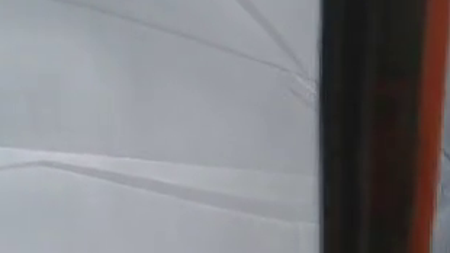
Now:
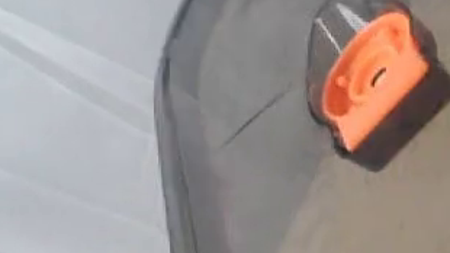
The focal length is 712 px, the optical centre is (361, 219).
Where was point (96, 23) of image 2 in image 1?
[222, 142]
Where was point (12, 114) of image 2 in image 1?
[180, 245]
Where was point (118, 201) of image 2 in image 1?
out of view
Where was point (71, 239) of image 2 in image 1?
out of view
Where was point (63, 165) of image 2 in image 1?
out of view
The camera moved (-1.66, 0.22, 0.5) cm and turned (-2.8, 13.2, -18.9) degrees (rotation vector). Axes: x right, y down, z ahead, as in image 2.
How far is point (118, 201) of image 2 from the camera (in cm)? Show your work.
Match in image 1: out of view, so can't triangulate
Depth by eye ≈ 81.8 cm
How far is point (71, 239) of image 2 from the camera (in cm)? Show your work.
Match in image 1: out of view, so can't triangulate
Depth by eye ≈ 80.4 cm
